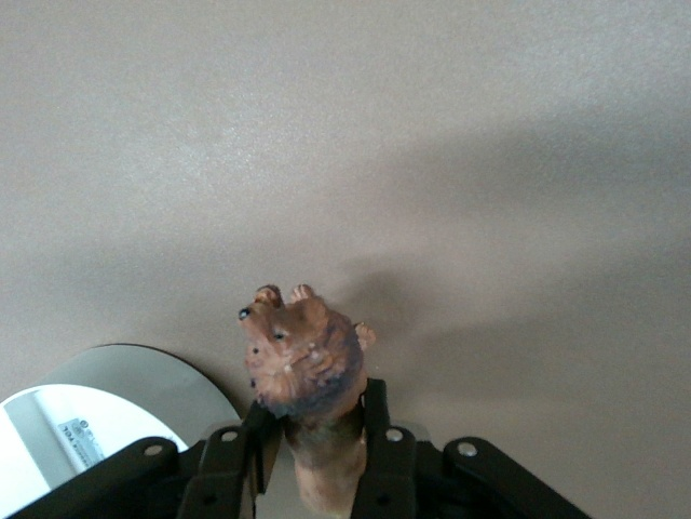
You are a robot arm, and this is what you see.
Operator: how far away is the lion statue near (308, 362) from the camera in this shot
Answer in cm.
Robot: 11.5 centimeters.
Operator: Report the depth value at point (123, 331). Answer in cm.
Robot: 19.9 centimeters.
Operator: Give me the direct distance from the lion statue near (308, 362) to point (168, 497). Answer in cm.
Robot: 4.8 centimeters.
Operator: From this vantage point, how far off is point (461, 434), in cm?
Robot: 18.8 centimeters.
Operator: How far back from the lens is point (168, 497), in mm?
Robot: 105 millimeters.
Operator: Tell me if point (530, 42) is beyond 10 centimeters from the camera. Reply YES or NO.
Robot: YES.
